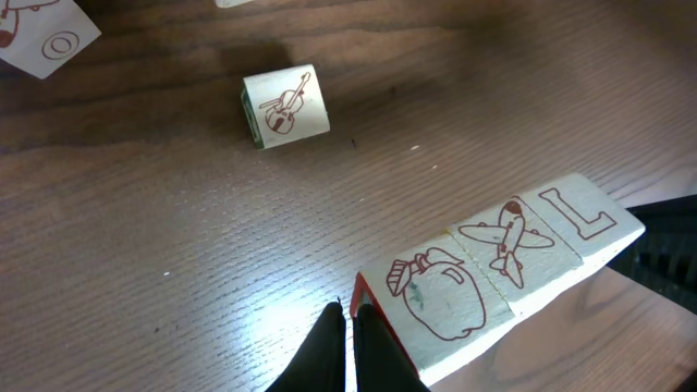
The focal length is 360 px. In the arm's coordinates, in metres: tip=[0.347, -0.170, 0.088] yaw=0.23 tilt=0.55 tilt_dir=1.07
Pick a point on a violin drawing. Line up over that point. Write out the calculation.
Violin drawing: pixel (284, 107)
Where the gripper would land: (278, 251)
Offset right in the image ≈ -0.003 m
Offset up in the image ≈ 0.069 m
Image right, in the arm's axes = (cos(yaw), sin(yaw)) = (cos(0.23), sin(0.23)) = (0.974, 0.228)
Image up, in the arm's axes = (-sin(yaw), cos(yaw)) = (-0.228, 0.974)
Move = offset right × image right + offset up × image up = -0.003 × (0.974, 0.228) + 0.069 × (-0.228, 0.974) = (-0.019, 0.067) m
New position = tip + move = (0.347, -0.170) + (-0.019, 0.067) = (0.328, -0.103) m
Distance to move = √((-0.019)² + 0.067²) = 0.070 m
Lined up already (within 0.02 m)? 0.070 ≥ 0.02, so no
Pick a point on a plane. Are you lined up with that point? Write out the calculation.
Plane: pixel (509, 235)
Where the gripper would land: (278, 251)
Offset right in the image ≈ 0.046 m
Offset up in the image ≈ 0.023 m
Image right, in the arm's axes = (cos(yaw), sin(yaw)) = (cos(0.23), sin(0.23)) = (0.974, 0.228)
Image up, in the arm's axes = (-sin(yaw), cos(yaw)) = (-0.228, 0.974)
Move = offset right × image right + offset up × image up = 0.046 × (0.974, 0.228) + 0.023 × (-0.228, 0.974) = (0.040, 0.033) m
New position = tip + move = (0.347, -0.170) + (0.040, 0.033) = (0.387, -0.137) m
Distance to move = √(0.040² + 0.033²) = 0.052 m
Lined up (within 0.02 m)? 0.052 ≥ 0.02, so no
